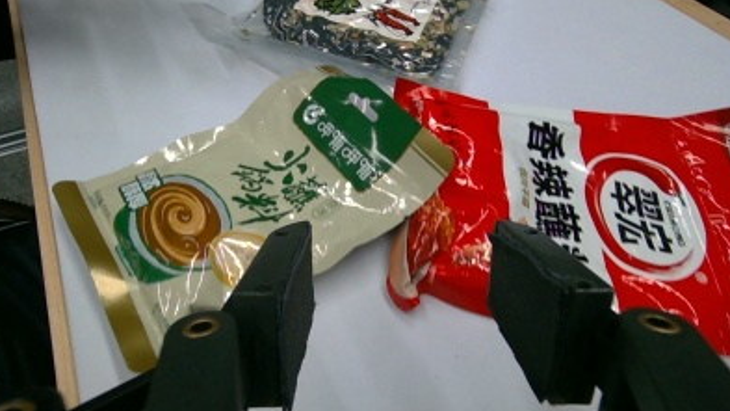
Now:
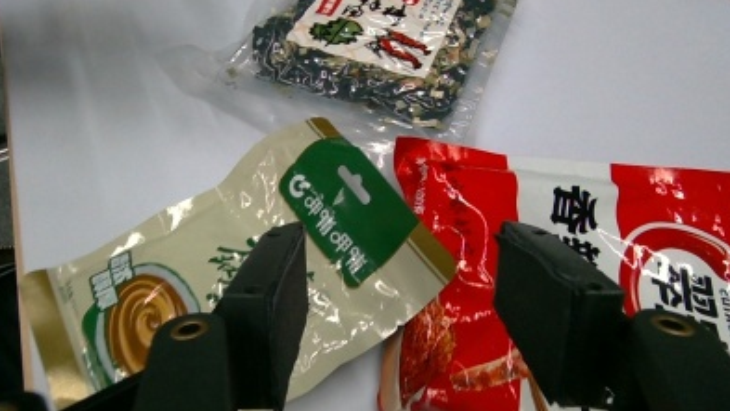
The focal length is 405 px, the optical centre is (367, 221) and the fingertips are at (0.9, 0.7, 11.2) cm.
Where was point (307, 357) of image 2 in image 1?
[324, 243]
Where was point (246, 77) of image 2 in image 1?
[258, 36]
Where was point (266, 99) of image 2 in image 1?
[278, 52]
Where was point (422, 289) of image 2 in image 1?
[424, 184]
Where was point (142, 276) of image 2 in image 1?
[170, 183]
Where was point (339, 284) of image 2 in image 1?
[351, 188]
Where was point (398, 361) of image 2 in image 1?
[405, 244]
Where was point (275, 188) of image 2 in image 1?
[290, 118]
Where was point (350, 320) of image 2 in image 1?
[361, 215]
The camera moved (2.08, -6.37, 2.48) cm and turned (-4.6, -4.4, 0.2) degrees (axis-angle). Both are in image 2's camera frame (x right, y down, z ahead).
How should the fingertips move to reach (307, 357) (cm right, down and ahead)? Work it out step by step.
In image 1: (324, 243)
Lens distortion: small
Without the rotation = (324, 243) rotated by (4.6, 4.4, -0.2) degrees = (355, 211)
Parallax in y = 211 - 357 = -146 px
Pixels from centre = 211 - 221 = -10 px
Depth = (focal length · move down - pixels from centre · move ahead) / parallax = (405 · (-6.37) - (-10) · 2.48) / (-146) = (-2579.85 - (-24.8)) / (-146) = -2555.05 / (-146) = 17.5 cm
Right of the camera = (x - centre x) · depth / focal length = (307 - 367) · 17.5 / 405 = -2.6 cm
Down from the camera = (y - centre y) · depth / focal length = (357 - 221) · 17.5 / 405 = 5.9 cm
Offset = (right, down, depth) - fingertips = (-2.6, 5.9, 17.5) - (0.9, 0.7, 11.2) = (-3.5, 5.2, 6.3) cm
If I closed now, would that point be between the fingertips? no
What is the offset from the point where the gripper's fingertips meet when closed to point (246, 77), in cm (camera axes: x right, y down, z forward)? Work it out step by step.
In image 1: (258, 36)
Lens distortion: small
Without the rotation = (258, 36) rotated by (4.6, 4.4, -0.2) degrees = (286, -1)
Parallax in y = -1 - 77 = -78 px
Pixels from centre = -1 - 221 = -222 px
Depth = (focal length · move down - pixels from centre · move ahead) / parallax = (405 · (-6.37) - (-222) · 2.48) / (-78) = (-2579.85 - (-550.56)) / (-78) = -2029.29 / (-78) = 26.0 cm
Right of the camera = (x - centre x) · depth / focal length = (246 - 367) · 26.0 / 405 = -7.8 cm
Down from the camera = (y - centre y) · depth / focal length = (77 - 221) · 26.0 / 405 = -9.2 cm
Offset = (right, down, depth) - fingertips = (-7.8, -9.2, 26.0) - (0.9, 0.7, 11.2) = (-8.7, -9.9, 14.8) cm
If I closed now, would that point be between the fingertips? no
